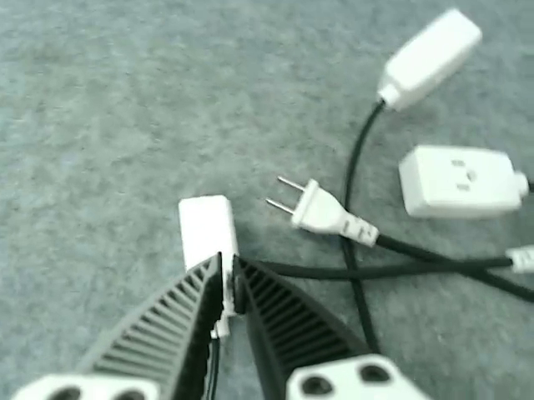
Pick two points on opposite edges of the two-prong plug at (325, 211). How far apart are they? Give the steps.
Physical size ≈ 2.0 cm
Opposite edges: (310, 231), (335, 198)
Size in the image = √((335 - 310)² + (231 - 198)²) = 41 px
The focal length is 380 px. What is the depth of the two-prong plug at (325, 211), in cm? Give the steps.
Distance = focal length · physical size / size in the image = 380 · 2.0 / 41 = 18.5 cm
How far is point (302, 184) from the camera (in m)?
0.19
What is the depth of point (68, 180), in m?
0.19
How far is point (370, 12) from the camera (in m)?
0.24
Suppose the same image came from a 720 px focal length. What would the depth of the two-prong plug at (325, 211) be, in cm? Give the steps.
Distance = focal length · physical size / size in the image = 720 · 2.0 / 41 = 35.1 cm
